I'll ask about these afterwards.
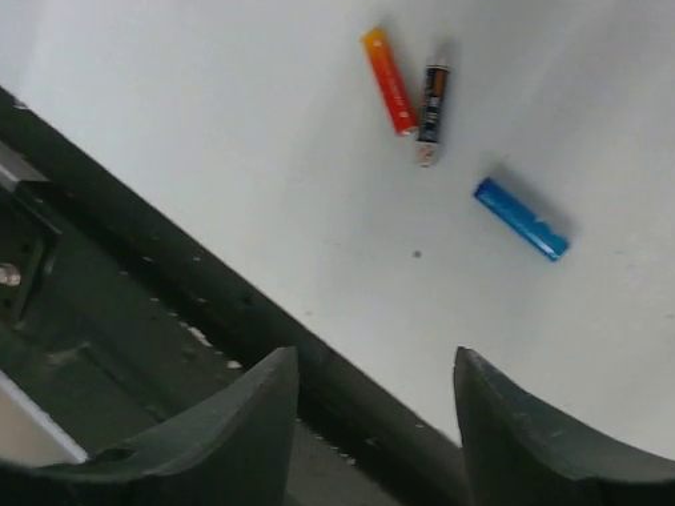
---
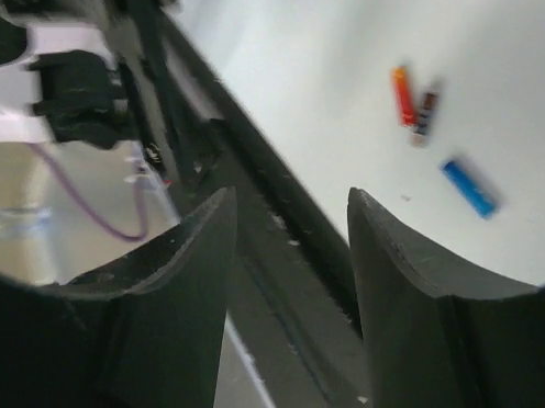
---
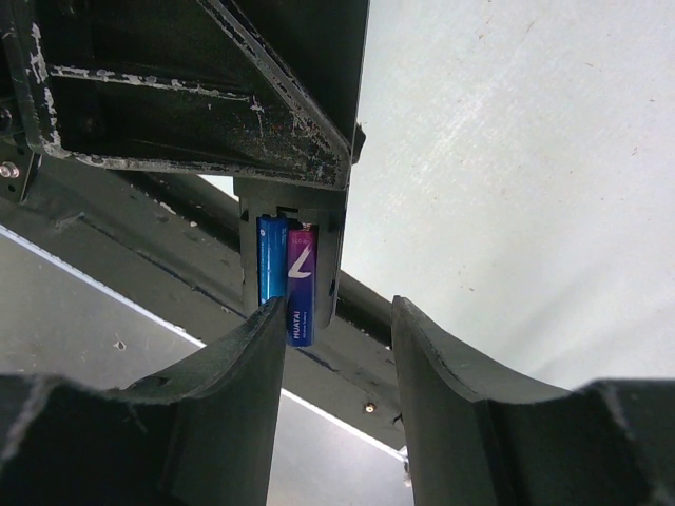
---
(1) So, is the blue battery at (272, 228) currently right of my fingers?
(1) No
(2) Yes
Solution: (1) No
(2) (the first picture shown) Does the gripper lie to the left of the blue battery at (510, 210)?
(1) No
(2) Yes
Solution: (2) Yes
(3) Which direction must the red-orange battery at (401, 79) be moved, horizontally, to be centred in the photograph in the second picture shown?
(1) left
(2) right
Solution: (1) left
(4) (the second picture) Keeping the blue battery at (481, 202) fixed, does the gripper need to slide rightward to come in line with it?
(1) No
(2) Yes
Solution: (2) Yes
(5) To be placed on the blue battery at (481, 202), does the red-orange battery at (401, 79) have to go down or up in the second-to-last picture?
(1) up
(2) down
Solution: (2) down
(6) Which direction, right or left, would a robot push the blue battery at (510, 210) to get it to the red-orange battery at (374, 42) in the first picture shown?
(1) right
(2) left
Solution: (2) left
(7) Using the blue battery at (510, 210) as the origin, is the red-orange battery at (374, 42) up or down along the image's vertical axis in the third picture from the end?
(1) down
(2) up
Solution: (2) up
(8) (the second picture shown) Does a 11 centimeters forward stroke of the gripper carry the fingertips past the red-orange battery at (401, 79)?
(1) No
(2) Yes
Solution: (1) No
